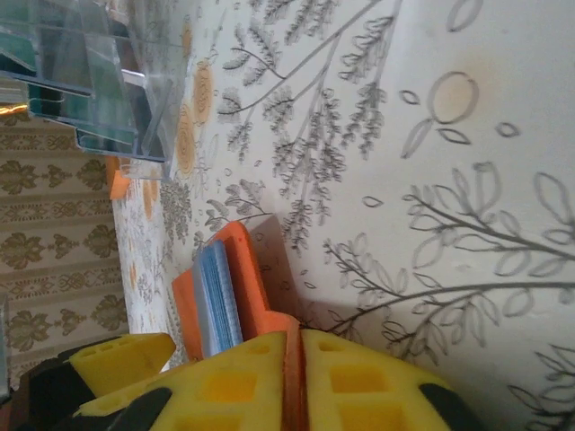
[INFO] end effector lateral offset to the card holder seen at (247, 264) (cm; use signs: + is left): 1.5
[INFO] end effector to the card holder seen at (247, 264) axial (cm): 2.7
